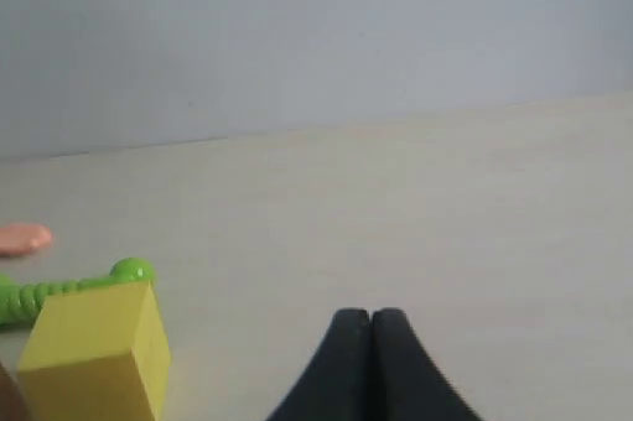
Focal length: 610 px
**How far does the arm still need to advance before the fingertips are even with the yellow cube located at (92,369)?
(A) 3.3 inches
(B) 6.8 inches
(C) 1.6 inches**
B

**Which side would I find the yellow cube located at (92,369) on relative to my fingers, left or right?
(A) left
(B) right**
A

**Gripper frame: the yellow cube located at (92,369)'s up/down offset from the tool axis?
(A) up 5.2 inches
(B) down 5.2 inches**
B

